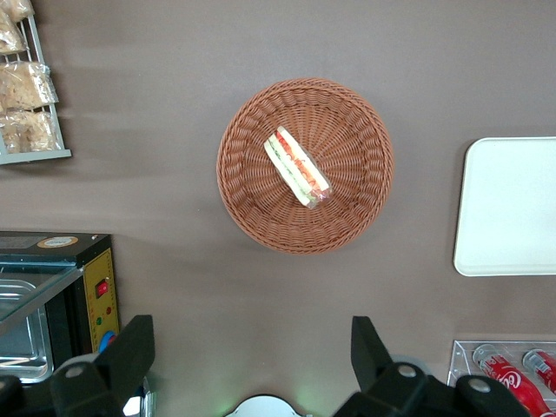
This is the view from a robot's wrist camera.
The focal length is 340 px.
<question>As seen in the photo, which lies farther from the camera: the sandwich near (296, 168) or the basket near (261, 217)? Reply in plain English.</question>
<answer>Of the sandwich near (296, 168) and the basket near (261, 217), the one sitting further away is the basket.</answer>
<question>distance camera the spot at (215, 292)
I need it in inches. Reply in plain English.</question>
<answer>From where the picture was taken, the spot at (215, 292) is about 26.6 inches away.</answer>
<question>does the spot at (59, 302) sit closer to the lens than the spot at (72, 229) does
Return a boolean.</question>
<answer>True</answer>
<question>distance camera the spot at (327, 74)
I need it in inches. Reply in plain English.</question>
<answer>The spot at (327, 74) sits 22.7 inches from the camera.</answer>
